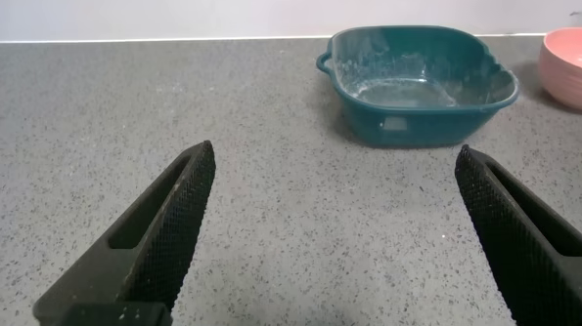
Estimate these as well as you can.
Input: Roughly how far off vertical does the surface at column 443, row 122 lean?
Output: 15 degrees
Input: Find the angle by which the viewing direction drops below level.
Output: 45 degrees
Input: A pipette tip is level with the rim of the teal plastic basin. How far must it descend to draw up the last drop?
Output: 72 mm
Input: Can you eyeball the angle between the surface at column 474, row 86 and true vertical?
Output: 15 degrees
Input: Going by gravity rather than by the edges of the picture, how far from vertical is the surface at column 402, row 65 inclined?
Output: 24 degrees
